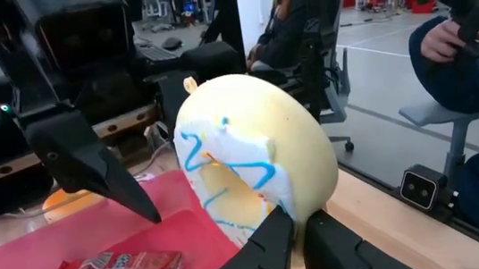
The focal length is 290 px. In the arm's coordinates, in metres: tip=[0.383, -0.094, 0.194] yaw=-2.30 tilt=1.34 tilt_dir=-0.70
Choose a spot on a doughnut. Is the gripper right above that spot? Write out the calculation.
Doughnut: at (255, 150)
Going straight down, the gripper lands at: (297, 214)
Gap right in the picture ~ -0.012 m
Gap up in the picture ~ -0.004 m
Picture right, in the arm's axes = (cos(yaw), sin(yaw)) = (cos(-2.30), sin(-2.30)) = (-0.666, -0.746)
Picture up, in the arm's axes = (-sin(yaw), cos(yaw)) = (0.746, -0.666)
Move = gap right * picture right + gap up * picture up = -0.012 * (-0.666, -0.746) + (-0.004) * (0.746, -0.666) = (0.005, 0.012) m
Target = tip + move = (0.383, -0.094) + (0.005, 0.012) = (0.388, -0.082) m
Distance to move = sqrt(0.005**2 + 0.012**2) = 0.013 m
Lined up (within 0.02 m)? 0.013 < 0.02, so yes
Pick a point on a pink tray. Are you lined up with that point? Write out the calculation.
Pink tray: at (104, 228)
Going straight down, the gripper lands at: (297, 214)
Gap right in the picture ~ -0.250 m
Gap up in the picture ~ 0.187 m, after correcting for the viewing angle (in raw pixels, the point is below the landing spot)
Picture right, in the arm's axes = (cos(yaw), sin(yaw)) = (cos(-2.30), sin(-2.30)) = (-0.666, -0.746)
Picture up, in the arm's axes = (-sin(yaw), cos(yaw)) = (0.746, -0.666)
Move = gap right * picture right + gap up * picture up = -0.250 * (-0.666, -0.746) + 0.187 * (0.746, -0.666) = (0.306, 0.062) m
Target = tip + move = (0.383, -0.094) + (0.306, 0.062) = (0.689, -0.032) m
Distance to move = sqrt(0.306**2 + 0.062**2) = 0.312 m
Lined up (within 0.02 m)? 0.312 >= 0.02, so no
